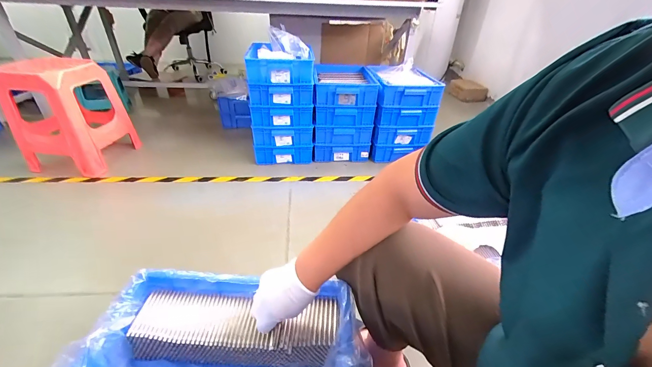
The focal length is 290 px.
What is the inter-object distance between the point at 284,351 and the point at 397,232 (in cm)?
28.1

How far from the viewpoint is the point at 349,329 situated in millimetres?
475

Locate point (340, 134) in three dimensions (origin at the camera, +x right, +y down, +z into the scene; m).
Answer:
(0.074, -0.244, 1.442)

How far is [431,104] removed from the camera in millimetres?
1414

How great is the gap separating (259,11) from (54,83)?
2.852 feet

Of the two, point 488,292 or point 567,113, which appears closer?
point 567,113

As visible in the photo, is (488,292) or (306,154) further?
(306,154)

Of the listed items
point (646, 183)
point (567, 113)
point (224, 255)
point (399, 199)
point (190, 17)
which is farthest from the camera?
point (190, 17)

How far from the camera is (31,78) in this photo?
40.70 inches

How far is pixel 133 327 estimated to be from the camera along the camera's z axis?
1.642 feet

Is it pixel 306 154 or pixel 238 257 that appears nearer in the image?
pixel 238 257

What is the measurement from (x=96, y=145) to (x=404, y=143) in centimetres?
140.2

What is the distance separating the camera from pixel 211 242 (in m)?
1.018

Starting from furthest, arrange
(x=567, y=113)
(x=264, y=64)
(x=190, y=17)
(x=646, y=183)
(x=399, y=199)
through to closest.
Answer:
(x=190, y=17) → (x=264, y=64) → (x=399, y=199) → (x=567, y=113) → (x=646, y=183)

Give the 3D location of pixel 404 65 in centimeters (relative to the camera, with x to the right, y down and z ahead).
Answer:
(44.0, -65.8, 163.0)

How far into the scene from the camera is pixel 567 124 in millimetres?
202

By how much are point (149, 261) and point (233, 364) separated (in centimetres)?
55.0

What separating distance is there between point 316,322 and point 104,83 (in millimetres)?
1354

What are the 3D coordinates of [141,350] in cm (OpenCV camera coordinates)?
(-32.1, 28.9, 50.7)

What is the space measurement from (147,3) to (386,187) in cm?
140.8

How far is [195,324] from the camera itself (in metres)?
0.524

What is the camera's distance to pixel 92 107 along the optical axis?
1624 millimetres

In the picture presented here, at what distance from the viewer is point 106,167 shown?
1250mm
